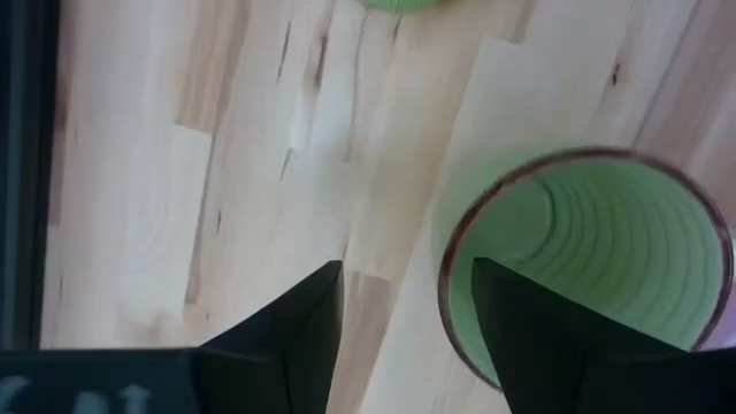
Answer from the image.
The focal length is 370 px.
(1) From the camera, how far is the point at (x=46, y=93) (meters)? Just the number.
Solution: 0.212
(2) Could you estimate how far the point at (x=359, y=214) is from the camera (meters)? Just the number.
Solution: 0.221
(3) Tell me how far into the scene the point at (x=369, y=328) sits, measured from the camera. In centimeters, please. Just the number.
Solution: 23.9
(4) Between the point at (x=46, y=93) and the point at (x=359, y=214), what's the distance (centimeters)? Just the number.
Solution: 19.3
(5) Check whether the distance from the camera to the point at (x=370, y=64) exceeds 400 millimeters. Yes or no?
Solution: No.
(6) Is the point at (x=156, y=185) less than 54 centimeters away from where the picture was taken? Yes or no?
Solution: Yes.
